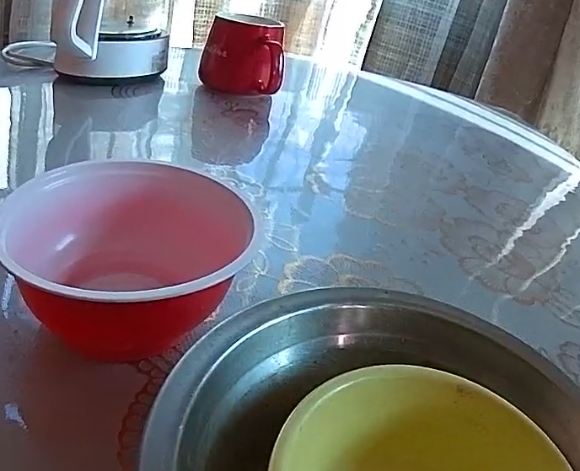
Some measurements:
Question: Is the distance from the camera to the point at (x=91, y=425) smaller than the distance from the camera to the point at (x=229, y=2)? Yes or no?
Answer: yes

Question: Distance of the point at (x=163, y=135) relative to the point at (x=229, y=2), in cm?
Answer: ~70.0cm

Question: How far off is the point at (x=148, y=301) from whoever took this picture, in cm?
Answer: ~16.9cm

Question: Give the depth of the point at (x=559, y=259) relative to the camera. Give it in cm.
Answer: ~42.2cm

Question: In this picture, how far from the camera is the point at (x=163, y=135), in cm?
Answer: ~43.4cm

